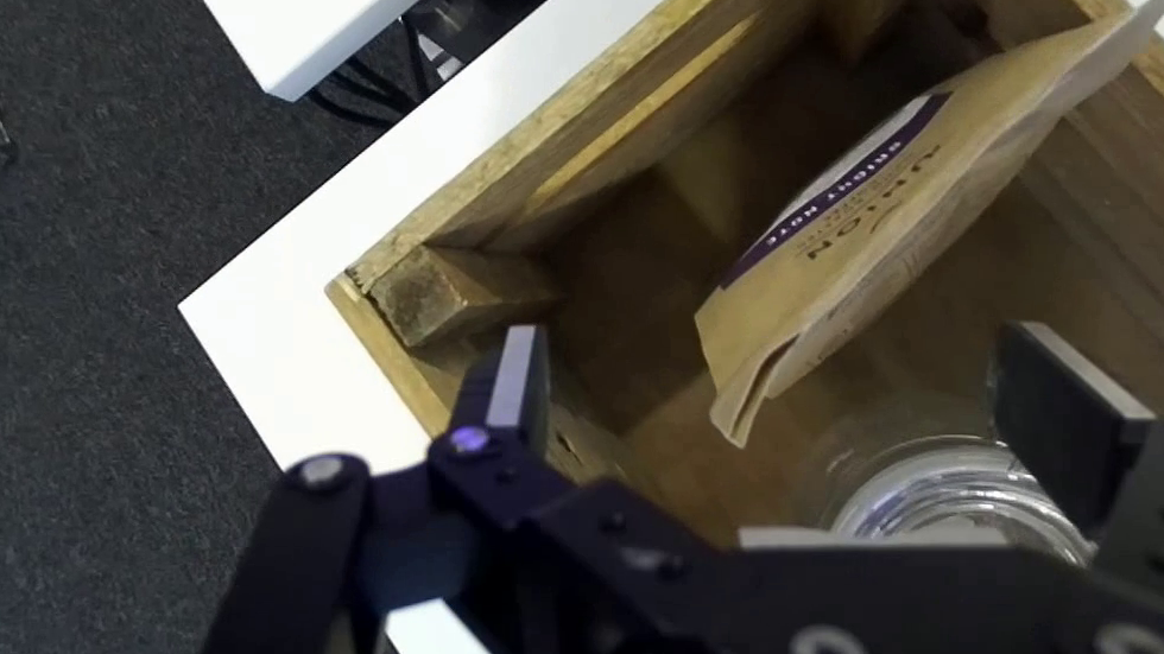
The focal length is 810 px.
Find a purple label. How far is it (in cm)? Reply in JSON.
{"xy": [824, 203], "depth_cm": 26.3}
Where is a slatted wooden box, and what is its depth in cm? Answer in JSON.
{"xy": [1157, 245], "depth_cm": 26.7}
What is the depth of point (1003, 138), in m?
0.163
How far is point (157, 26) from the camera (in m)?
1.293
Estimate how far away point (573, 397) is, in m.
0.348
